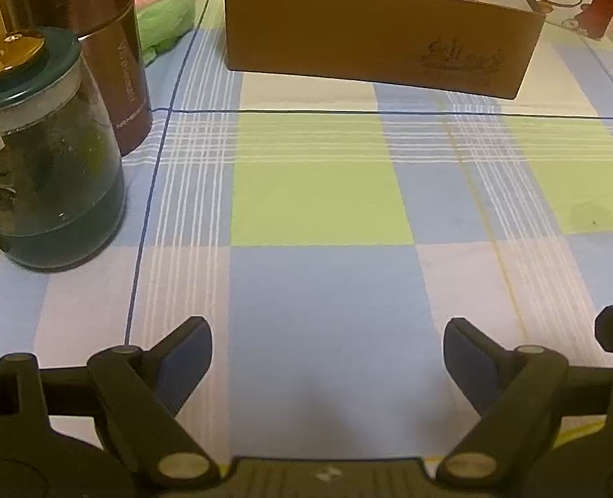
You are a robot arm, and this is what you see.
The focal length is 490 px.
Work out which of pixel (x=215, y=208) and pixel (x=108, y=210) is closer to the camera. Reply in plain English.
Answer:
pixel (x=108, y=210)
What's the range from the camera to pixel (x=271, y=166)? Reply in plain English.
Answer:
The depth is 44 centimeters.
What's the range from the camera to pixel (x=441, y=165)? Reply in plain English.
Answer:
It's about 45 centimeters away.
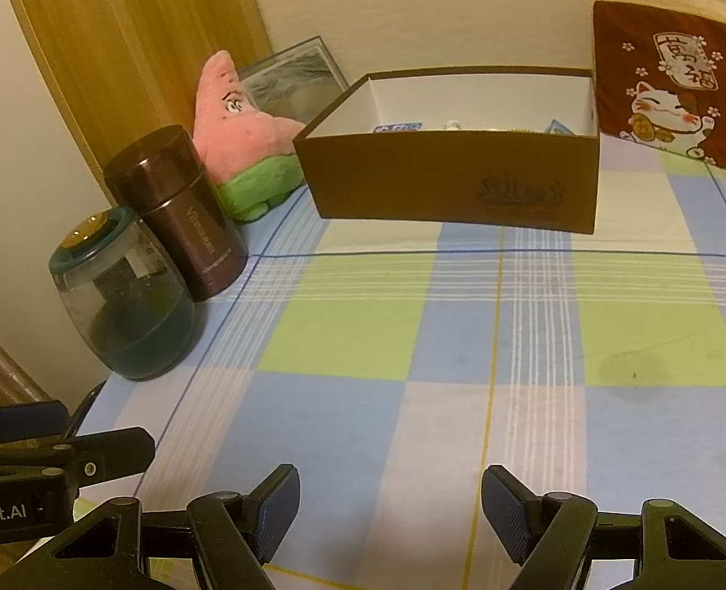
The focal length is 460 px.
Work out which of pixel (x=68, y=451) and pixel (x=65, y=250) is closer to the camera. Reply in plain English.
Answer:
pixel (x=68, y=451)
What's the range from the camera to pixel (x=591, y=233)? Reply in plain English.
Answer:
The depth is 46 centimeters.
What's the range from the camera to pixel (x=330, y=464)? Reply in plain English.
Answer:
It's about 33 centimeters away.
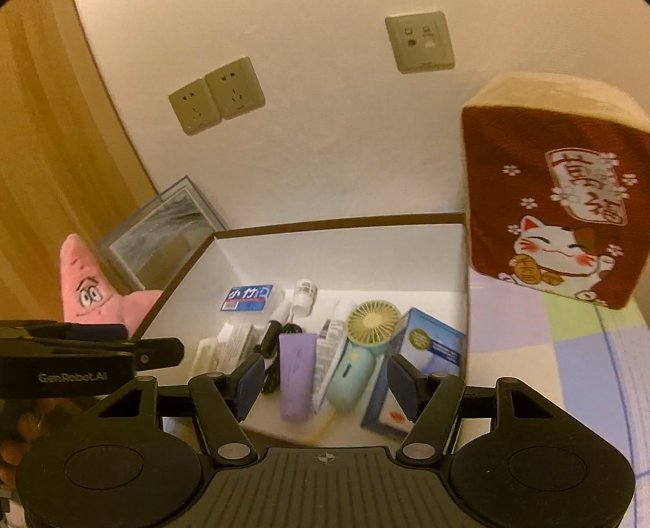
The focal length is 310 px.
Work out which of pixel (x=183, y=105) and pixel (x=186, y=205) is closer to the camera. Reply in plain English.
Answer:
pixel (x=183, y=105)
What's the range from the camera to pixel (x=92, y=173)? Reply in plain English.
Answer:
The depth is 43 centimeters.
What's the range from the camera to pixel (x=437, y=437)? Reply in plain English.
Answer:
It's about 6 centimeters away.
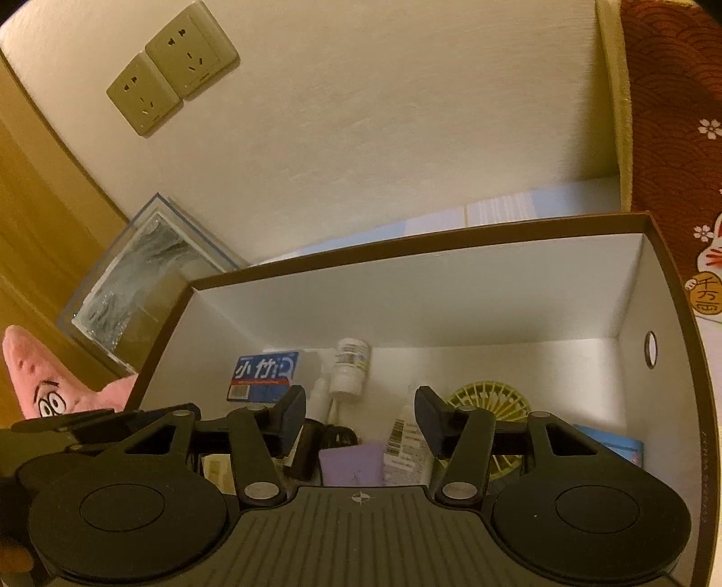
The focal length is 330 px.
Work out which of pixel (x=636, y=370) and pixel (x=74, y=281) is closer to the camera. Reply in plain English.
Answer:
pixel (x=636, y=370)
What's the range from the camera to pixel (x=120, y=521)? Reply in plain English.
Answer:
The depth is 4 centimeters.
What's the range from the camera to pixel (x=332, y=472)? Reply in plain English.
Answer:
It's about 21 centimeters away.
